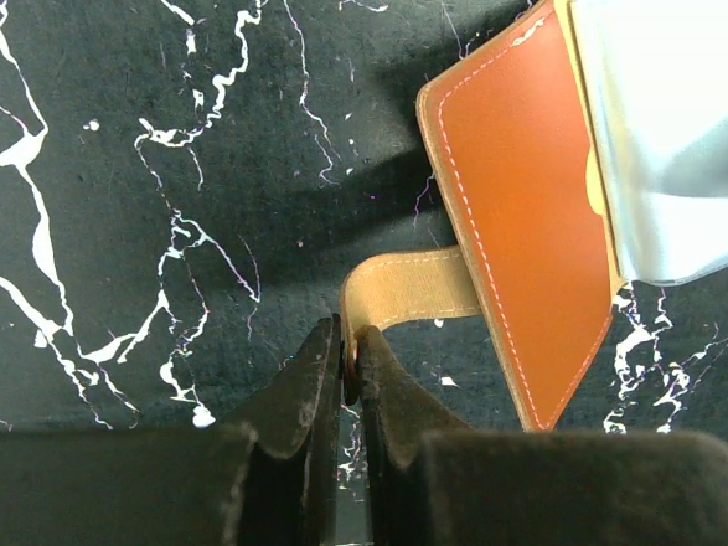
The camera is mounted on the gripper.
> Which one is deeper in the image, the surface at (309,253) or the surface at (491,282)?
surface at (309,253)
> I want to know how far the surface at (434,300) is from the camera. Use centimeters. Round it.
15
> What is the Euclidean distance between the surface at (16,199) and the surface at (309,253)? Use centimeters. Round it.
9
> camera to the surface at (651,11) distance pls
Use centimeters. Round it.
14
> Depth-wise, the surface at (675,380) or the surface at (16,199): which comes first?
surface at (16,199)
